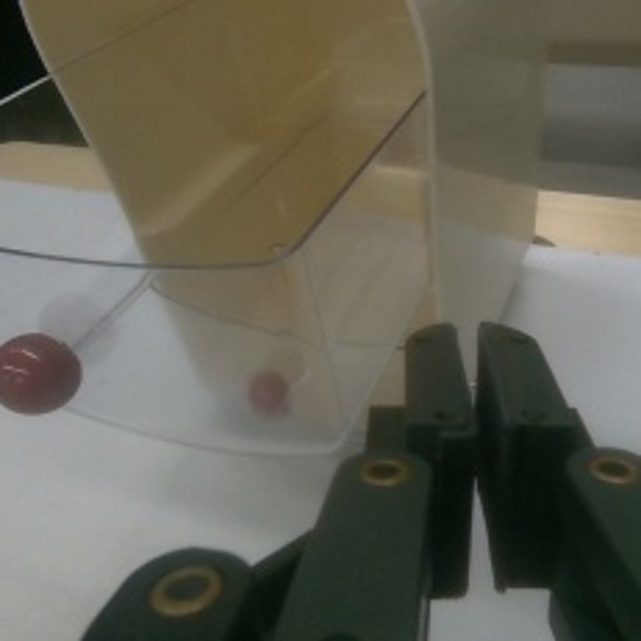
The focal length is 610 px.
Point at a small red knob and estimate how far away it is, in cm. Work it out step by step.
Position in the image: (34, 367)
Edges: (2, 405), (63, 344)
Apparent size = sqrt((63 - 2)**2 + (405 - 344)**2) = 86 px
Physical size ~ 1.7 cm
Distance = focal length * physical size / apparent size = 610 * 1.7 / 86 = 12.1 cm
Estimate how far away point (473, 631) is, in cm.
21.8
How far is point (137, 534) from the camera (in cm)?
25.5
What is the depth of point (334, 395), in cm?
13.2
